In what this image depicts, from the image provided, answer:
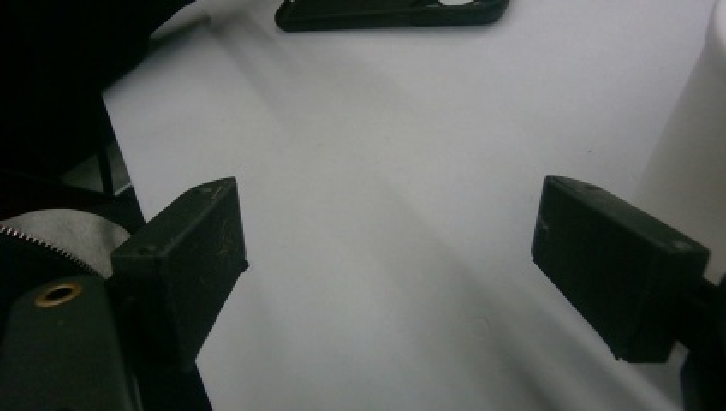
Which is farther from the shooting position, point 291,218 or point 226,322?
point 291,218

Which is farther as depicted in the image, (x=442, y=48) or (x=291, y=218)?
(x=442, y=48)

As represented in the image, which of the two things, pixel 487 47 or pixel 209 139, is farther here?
pixel 209 139

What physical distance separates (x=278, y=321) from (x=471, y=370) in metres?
0.079

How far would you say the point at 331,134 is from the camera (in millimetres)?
208

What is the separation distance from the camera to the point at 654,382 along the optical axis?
0.111m

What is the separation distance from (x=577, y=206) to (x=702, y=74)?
0.108ft

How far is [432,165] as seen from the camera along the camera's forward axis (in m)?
0.177

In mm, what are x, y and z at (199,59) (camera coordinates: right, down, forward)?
(-129, -116, 294)

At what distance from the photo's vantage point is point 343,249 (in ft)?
0.547

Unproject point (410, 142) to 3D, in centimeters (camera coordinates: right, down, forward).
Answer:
(2.4, -3.1, 18.8)

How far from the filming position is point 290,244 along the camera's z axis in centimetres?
17.7

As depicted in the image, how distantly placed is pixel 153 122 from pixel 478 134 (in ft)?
0.734

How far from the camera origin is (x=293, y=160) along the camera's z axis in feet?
0.673

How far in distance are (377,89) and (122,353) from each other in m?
0.189

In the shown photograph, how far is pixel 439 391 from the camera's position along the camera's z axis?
0.127m

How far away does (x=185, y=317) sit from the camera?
74 mm
